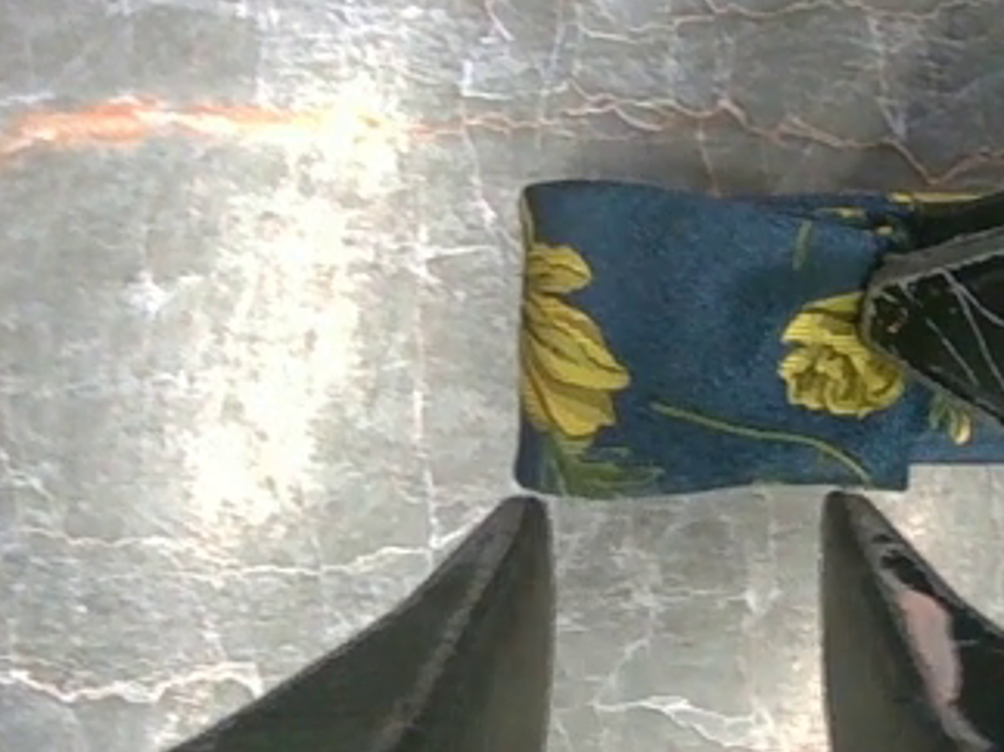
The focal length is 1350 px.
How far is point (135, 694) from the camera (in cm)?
20.3
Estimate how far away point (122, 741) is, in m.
0.204
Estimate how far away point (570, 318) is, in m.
0.166
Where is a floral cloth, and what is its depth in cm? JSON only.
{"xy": [710, 383], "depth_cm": 17.2}
